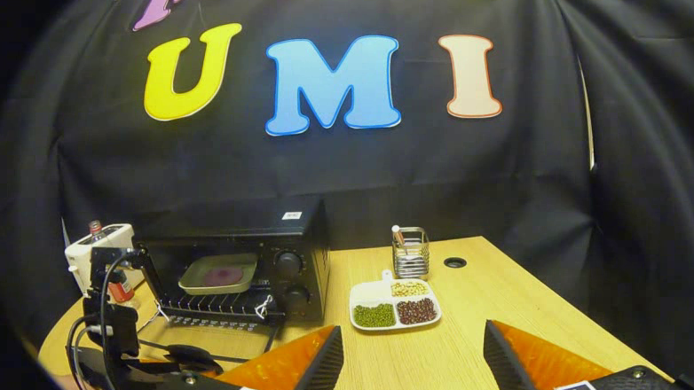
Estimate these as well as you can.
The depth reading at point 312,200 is 59.4 cm.
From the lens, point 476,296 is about 45.2 cm away.
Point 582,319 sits 30.1 cm from the camera.
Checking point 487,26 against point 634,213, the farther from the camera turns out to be point 487,26.
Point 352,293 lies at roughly 49.8 cm from the camera.
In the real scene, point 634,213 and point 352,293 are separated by 76.7 cm, point to point.
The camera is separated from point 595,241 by 62.1 cm.
